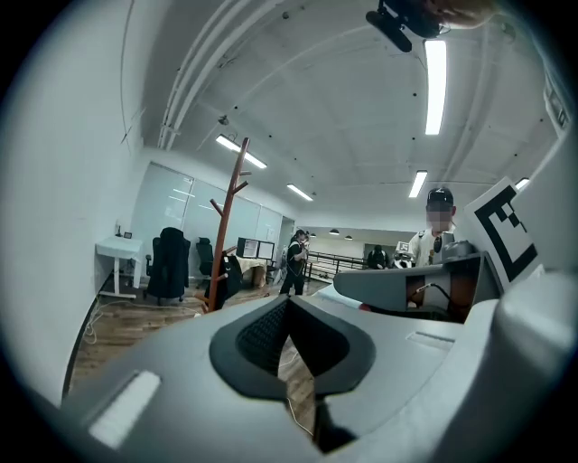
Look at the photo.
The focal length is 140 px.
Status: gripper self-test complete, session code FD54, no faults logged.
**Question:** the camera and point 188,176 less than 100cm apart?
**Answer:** no

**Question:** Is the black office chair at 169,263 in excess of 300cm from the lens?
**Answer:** no

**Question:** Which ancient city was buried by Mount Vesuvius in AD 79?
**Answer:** Pompeii

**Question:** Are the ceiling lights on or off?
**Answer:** They are on

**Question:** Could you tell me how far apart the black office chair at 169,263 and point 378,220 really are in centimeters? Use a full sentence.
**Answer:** The direct distance between the black office chair at 169,263 and point 378,220 works out to 546cm.

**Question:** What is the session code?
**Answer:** The session code is FD54.

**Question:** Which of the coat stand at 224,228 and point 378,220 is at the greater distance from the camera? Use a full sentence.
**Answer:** Seen from the camera, of the coat stand at 224,228 and point 378,220 the further one is point 378,220.

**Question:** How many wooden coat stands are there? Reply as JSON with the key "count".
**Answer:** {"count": 1}

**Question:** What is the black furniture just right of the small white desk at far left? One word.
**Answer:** Chair

